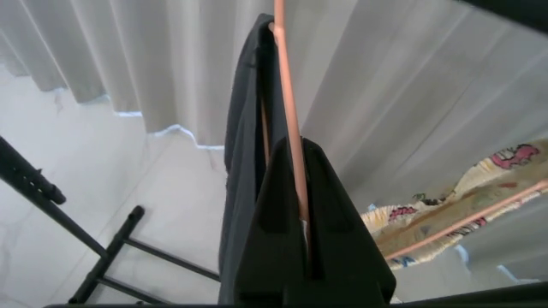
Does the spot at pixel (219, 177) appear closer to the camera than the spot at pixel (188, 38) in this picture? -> no
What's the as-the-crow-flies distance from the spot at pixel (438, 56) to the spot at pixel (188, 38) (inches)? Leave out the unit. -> 29.1
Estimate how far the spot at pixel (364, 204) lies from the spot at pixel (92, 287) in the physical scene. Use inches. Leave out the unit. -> 42.3
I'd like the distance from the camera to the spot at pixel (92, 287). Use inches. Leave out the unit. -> 36.5
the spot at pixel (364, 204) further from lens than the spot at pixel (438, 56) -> yes
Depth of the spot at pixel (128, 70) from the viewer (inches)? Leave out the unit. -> 44.4
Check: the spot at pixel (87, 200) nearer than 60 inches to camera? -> yes
